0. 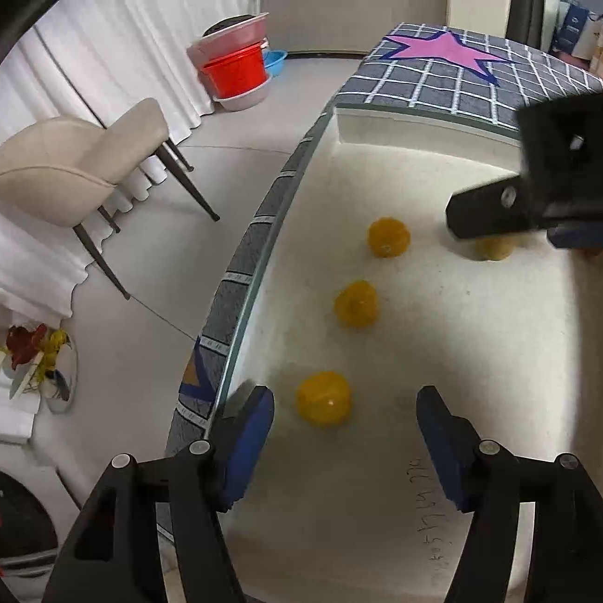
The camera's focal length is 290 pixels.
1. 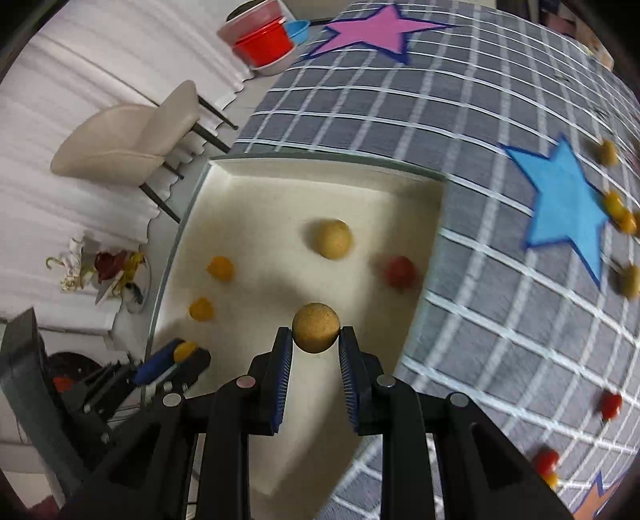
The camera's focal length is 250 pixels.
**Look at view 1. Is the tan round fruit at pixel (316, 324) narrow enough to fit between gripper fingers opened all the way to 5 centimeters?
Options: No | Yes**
Yes

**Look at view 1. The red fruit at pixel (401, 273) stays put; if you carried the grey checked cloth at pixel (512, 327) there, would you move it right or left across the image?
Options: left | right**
left

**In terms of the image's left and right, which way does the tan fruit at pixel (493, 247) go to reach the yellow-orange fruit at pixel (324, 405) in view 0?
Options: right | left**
left

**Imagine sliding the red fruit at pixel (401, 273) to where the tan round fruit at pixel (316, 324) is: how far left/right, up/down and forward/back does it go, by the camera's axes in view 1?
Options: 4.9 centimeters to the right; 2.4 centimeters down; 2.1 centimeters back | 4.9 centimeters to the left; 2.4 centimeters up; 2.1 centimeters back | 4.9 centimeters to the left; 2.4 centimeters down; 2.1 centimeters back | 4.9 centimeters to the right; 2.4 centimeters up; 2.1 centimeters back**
4.9 centimeters to the left; 2.4 centimeters down; 2.1 centimeters back

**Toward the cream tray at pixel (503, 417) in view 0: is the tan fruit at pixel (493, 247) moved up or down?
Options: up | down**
down

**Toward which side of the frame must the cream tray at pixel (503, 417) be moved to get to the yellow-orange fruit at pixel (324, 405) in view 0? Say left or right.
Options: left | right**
left

